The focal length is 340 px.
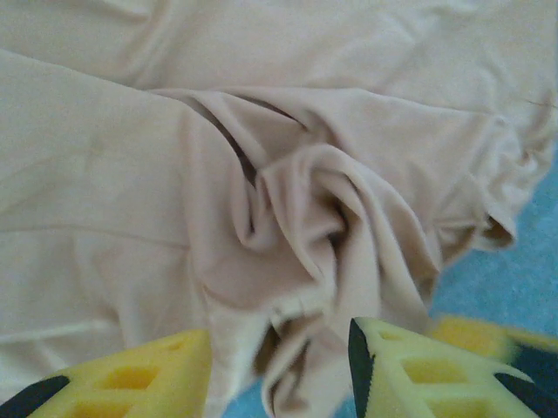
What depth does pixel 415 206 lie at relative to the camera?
25.4cm

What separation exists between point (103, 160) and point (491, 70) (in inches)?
11.72

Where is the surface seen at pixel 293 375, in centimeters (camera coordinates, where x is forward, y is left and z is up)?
(19.3, -1.1, -9.4)

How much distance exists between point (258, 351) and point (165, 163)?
115 mm

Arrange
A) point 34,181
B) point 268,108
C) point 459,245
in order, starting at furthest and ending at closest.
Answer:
point 459,245
point 268,108
point 34,181

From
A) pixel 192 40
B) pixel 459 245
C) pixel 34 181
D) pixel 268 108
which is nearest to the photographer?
pixel 34 181

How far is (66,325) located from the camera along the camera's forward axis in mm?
168

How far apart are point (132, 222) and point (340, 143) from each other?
135 mm

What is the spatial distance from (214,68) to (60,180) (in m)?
0.098

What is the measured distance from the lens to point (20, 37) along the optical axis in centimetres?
15.3

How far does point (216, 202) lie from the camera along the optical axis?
0.186 m

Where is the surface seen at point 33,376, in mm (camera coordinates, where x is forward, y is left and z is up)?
(164, 116, -80)

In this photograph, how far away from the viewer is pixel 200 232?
7.10 inches

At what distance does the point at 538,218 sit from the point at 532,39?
159 mm

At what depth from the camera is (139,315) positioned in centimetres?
17.8

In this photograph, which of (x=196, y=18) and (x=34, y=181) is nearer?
(x=34, y=181)

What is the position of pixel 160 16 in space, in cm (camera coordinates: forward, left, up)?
(17.6, 5.9, 10.0)

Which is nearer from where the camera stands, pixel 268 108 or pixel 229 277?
pixel 229 277

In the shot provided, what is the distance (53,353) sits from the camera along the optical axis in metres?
0.167

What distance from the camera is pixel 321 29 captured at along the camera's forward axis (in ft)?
0.699

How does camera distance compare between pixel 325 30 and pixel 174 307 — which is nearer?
pixel 174 307

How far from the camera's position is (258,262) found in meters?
0.188

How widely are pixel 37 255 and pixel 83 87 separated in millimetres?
83
